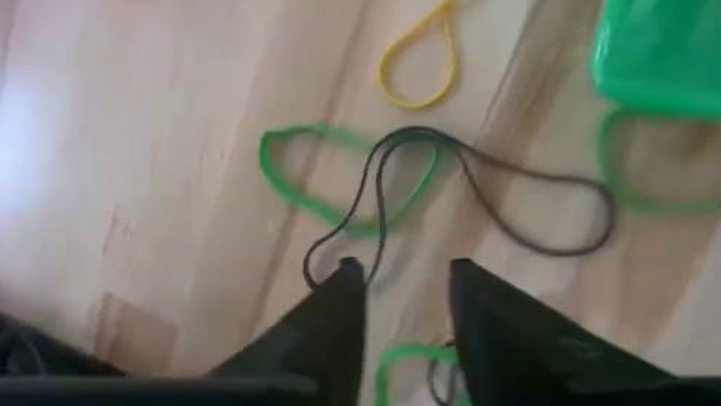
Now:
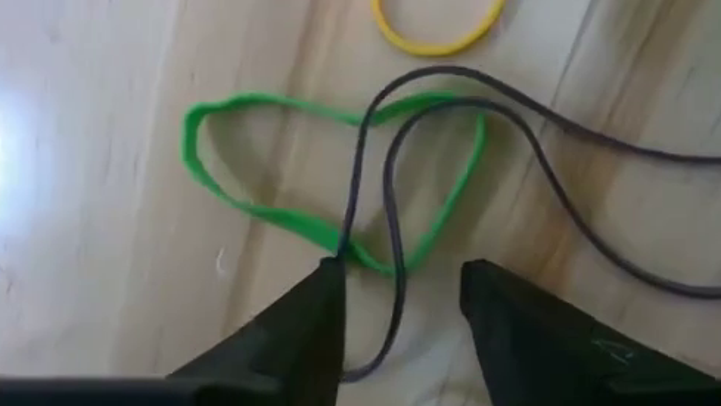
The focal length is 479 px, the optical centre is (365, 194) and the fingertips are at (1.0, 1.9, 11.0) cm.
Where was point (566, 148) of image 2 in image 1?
[483, 169]
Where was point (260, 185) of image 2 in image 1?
[299, 180]
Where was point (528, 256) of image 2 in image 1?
[458, 229]
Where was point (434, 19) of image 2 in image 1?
[412, 87]
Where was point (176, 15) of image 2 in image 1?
[257, 76]
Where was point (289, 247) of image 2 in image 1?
[314, 220]
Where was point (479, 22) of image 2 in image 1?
[437, 91]
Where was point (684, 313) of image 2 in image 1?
[547, 264]
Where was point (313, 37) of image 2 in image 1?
[340, 88]
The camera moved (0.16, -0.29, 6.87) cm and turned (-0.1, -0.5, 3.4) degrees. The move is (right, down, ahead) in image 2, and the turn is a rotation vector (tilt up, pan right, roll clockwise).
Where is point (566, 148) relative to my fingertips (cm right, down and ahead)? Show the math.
Same point in image 1: (483, 169)
Lens distortion: small
Without the rotation = (483, 169) rotated by (0.1, 0.5, -3.4) degrees = (486, 161)
Parallax in x = 486 - 566 = -80 px
Pixels from centre = 486 - 365 = 121 px
Depth = (focal length · move right - pixels from centre · move ahead) / parallax = (479 · 0.16 - 121 · 6.87) / (-80) = (76.64 - 831.27) / (-80) = -754.63 / (-80) = 9.4 cm
Right of the camera = (x - centre x) · depth / focal length = (566 - 365) · 9.4 / 479 = 3.9 cm
Down from the camera = (y - centre y) · depth / focal length = (148 - 194) · 9.4 / 479 = -0.9 cm
From the fingertips = (right, down, depth) - fingertips = (3.9, -0.9, 9.4) - (1.0, 1.9, 11.0) = (2.9, -2.8, -1.6) cm
Between the fingers? no
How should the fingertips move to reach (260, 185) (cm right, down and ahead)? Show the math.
Same point in image 1: (299, 180)
Lens distortion: small
Without the rotation = (299, 180) rotated by (0.1, 0.5, -3.4) degrees = (303, 183)
Parallax in x = 303 - 260 = 43 px
Pixels from centre = 303 - 365 = -62 px
Depth = (focal length · move right - pixels from centre · move ahead) / parallax = (479 · 0.16 - (-62) · 6.87) / 43 = (76.64 - (-425.94)) / 43 = 502.58 / 43 = 11.7 cm
Right of the camera = (x - centre x) · depth / focal length = (260 - 365) · 11.7 / 479 = -2.6 cm
Down from the camera = (y - centre y) · depth / focal length = (185 - 194) · 11.7 / 479 = -0.2 cm
From the fingertips = (right, down, depth) - fingertips = (-2.6, -0.2, 11.7) - (1.0, 1.9, 11.0) = (-3.6, -2.1, 0.7) cm
Between the fingers? maybe
